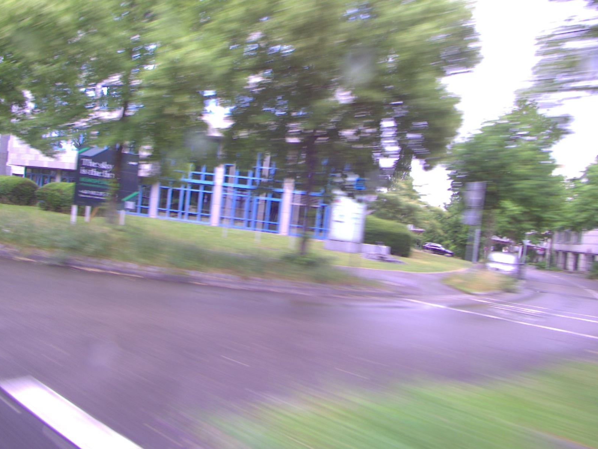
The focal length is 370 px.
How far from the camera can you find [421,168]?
11.4 metres

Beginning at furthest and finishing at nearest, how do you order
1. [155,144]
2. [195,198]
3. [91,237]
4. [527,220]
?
[195,198] > [527,220] > [155,144] > [91,237]

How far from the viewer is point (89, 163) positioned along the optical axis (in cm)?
1946

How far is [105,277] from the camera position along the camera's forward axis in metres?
9.36

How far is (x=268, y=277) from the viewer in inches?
391

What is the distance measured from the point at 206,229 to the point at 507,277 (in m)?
17.5

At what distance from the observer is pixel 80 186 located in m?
19.3

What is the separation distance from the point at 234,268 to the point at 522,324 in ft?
24.2

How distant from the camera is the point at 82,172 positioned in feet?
63.3

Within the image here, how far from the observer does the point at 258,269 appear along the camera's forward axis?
995 centimetres

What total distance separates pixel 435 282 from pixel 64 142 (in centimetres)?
1334

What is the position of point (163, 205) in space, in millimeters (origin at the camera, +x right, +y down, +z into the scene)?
(-11492, -1561, 31818)

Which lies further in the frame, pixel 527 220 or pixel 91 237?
pixel 527 220

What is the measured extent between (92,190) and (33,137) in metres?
10.00

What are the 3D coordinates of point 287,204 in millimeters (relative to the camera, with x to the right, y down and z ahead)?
(-852, -1514, 28640)

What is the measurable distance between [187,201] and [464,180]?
2164 centimetres

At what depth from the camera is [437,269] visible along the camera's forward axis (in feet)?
66.9

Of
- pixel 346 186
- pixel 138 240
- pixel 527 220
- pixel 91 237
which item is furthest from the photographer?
pixel 527 220

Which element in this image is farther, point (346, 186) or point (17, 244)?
point (346, 186)

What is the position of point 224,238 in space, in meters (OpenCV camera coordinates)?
(-4.26, 0.81, 21.31)

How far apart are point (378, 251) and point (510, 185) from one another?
27.4 feet

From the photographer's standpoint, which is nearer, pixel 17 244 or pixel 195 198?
pixel 17 244

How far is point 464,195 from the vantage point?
1708 centimetres
